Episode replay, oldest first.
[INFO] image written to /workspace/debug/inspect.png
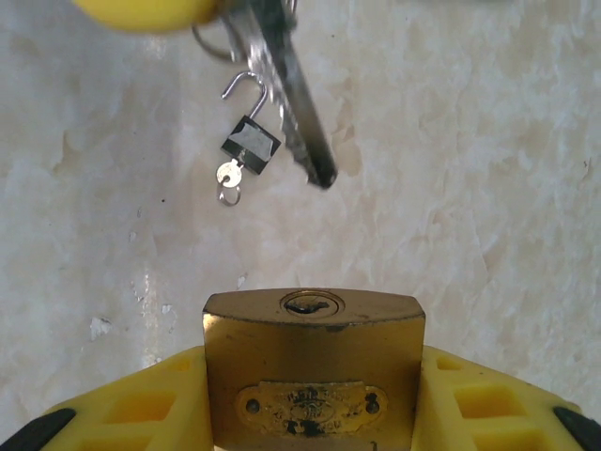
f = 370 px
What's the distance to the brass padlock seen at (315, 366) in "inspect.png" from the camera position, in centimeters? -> About 8 centimeters.
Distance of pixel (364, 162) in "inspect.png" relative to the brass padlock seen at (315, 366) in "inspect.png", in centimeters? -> approx 24 centimeters
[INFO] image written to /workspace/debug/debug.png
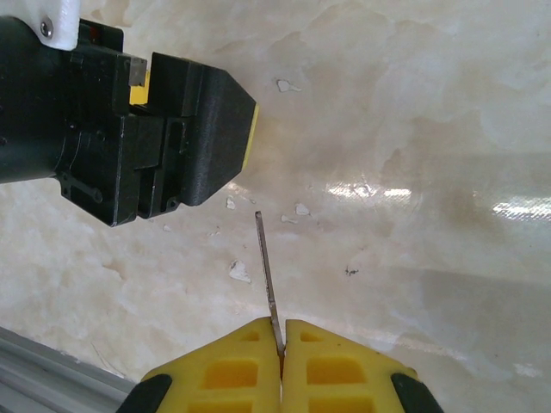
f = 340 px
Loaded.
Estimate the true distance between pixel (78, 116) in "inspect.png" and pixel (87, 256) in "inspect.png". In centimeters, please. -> It's about 9 centimeters.
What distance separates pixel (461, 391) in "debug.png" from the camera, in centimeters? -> Somewhere near 16 centimeters.
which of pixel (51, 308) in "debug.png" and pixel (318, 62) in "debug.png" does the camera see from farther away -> Pixel (51, 308) in "debug.png", it's more distant.
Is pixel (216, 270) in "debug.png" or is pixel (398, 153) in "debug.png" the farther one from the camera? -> Pixel (216, 270) in "debug.png" is the more distant one.
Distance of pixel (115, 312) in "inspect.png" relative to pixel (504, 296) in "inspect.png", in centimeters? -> Roughly 36 centimeters in a straight line.
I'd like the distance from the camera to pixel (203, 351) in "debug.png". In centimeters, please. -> 7 centimeters from the camera.
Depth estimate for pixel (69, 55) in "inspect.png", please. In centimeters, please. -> Its depth is about 22 centimeters.
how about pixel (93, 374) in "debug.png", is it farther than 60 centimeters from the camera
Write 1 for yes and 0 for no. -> 0
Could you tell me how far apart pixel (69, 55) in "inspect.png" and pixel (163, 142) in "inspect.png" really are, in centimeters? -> It's about 7 centimeters.
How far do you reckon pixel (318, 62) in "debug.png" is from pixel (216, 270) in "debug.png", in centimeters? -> About 14 centimeters.
